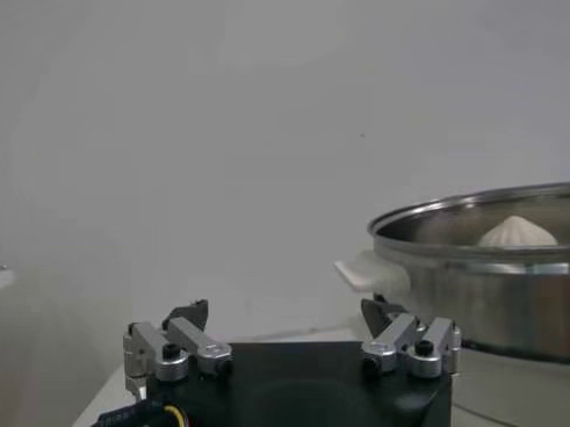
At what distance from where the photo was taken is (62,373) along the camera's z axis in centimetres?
68.2

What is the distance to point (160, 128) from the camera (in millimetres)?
635

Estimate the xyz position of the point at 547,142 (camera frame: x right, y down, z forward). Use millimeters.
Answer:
(437, -119, 655)

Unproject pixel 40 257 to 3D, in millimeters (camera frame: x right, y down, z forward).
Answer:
(-438, 78, 655)

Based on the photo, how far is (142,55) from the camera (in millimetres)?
620

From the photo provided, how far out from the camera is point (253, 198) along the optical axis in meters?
0.65

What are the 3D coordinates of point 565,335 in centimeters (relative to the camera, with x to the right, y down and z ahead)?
(16.9, 7.4, 23.6)

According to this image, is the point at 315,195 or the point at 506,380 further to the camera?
the point at 315,195

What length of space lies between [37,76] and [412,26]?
2.059ft

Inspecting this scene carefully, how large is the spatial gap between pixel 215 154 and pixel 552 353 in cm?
52.6

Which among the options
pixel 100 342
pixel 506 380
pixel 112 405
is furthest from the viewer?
pixel 100 342

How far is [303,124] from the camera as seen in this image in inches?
25.25

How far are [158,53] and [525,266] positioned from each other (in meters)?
0.60

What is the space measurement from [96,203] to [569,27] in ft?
2.73

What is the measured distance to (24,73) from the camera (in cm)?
61.8

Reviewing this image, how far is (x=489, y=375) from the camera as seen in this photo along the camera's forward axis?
0.27m

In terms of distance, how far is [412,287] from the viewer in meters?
0.30

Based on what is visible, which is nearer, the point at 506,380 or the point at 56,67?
the point at 506,380

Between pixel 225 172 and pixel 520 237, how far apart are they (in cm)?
43.3

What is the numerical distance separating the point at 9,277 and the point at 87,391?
11.16 inches

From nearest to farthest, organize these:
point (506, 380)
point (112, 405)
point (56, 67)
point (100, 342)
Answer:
point (506, 380)
point (112, 405)
point (56, 67)
point (100, 342)

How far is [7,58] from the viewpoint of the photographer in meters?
0.61

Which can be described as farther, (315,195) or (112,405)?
(315,195)
